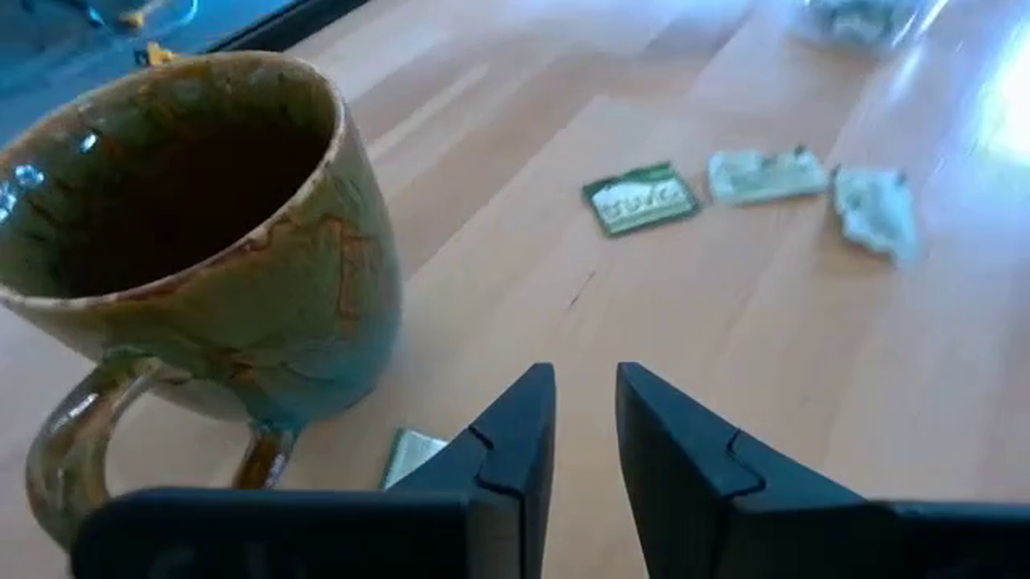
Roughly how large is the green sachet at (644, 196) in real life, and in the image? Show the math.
Physical size ≈ 5.3 cm
Opposite edges: (594, 210), (688, 185)
Apparent size = √((688 - 594)² + (210 - 185)²) = 97 px
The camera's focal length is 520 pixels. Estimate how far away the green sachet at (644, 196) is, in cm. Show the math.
Depth = focal length × physical size / apparent size = 520 × 5.3 / 97 = 28.4 cm
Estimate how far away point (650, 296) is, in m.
0.239
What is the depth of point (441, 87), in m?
0.355
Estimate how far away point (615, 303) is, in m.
0.238
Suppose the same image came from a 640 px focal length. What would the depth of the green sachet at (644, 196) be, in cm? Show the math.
Depth = focal length × physical size / apparent size = 640 × 5.3 / 97 = 35.0 cm
